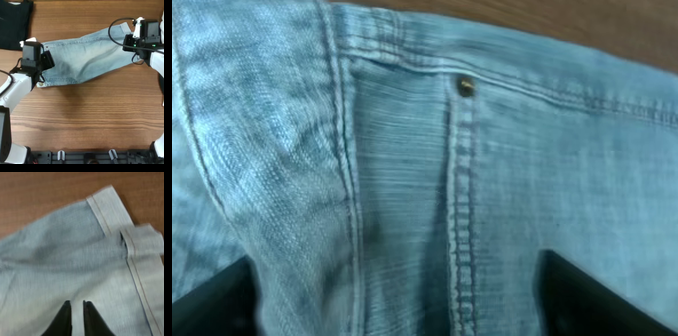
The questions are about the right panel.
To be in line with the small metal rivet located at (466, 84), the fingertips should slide 2.9 cm right.
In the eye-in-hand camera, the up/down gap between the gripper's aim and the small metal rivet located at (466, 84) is 1.6 cm up.
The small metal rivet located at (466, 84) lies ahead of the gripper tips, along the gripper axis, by 10.2 cm.
